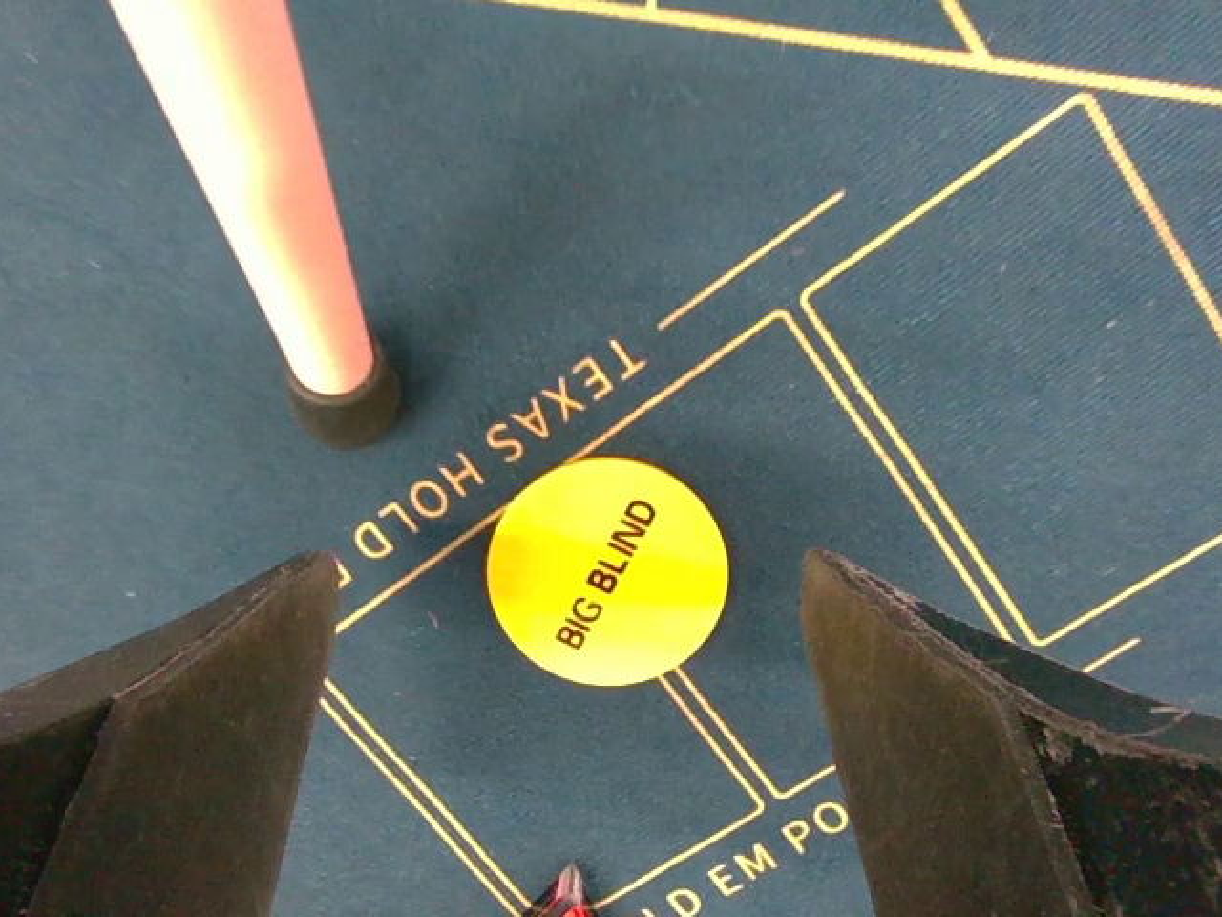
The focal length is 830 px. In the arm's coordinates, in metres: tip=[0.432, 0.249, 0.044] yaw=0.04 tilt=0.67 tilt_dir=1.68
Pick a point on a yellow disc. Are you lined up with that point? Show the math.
Yellow disc: at (606, 572)
Where the gripper would land if lowered straight down: (568, 585)
Gap right in the picture ≈ 0.007 m
Gap up in the picture ≈ 0.003 m
Picture right, in the arm's axes = (cos(yaw), sin(yaw)) = (cos(0.04), sin(0.04)) = (0.999, 0.040)
Picture up, in the arm's axes = (-sin(yaw), cos(yaw)) = (-0.040, 0.999)
Move = gap right × picture right + gap up × picture up = 0.007 × (0.999, 0.040) + 0.003 × (-0.040, 0.999) = (0.007, 0.003) m
Goal = tip + move = (0.432, 0.249) + (0.007, 0.003) = (0.439, 0.252) m
Length of the move = √(0.007² + 0.003²) = 0.008 m
Lined up (within 0.02 m)? 0.008 < 0.02, so yes
